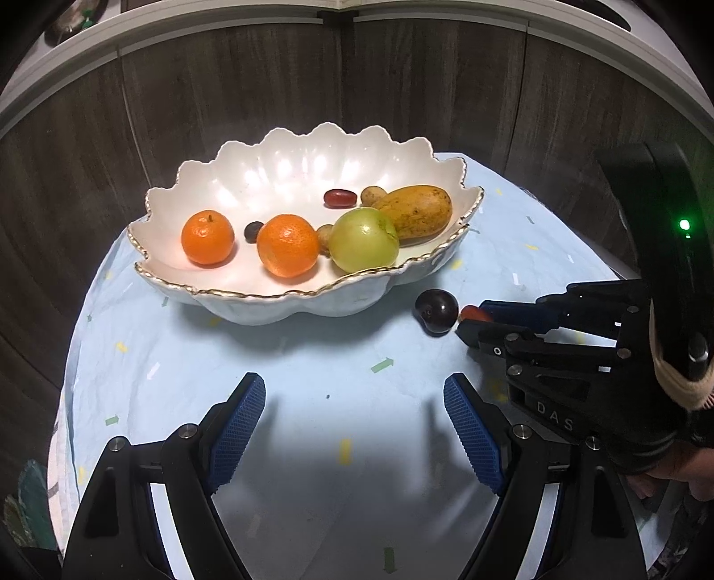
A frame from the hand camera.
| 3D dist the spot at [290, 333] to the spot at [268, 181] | 20 cm |
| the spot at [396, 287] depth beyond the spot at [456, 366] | 4 cm |
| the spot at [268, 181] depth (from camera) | 28 cm |
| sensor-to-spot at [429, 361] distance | 16 cm |
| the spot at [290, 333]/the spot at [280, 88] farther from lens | The spot at [280, 88] |
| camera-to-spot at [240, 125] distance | 37 cm |
